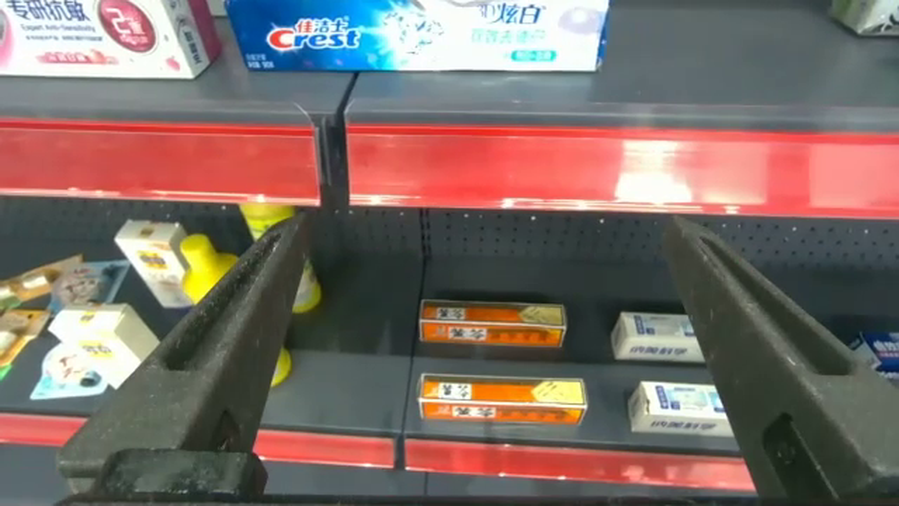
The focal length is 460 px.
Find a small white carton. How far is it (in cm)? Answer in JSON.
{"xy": [676, 408], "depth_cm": 50.2}
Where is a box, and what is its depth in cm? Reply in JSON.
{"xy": [528, 35], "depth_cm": 24.6}
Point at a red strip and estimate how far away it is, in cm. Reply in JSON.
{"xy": [625, 468], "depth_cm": 53.3}
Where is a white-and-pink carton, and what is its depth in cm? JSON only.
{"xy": [138, 40], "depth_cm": 24.2}
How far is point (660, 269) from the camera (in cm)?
69.2
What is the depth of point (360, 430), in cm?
53.1
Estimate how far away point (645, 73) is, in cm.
25.3
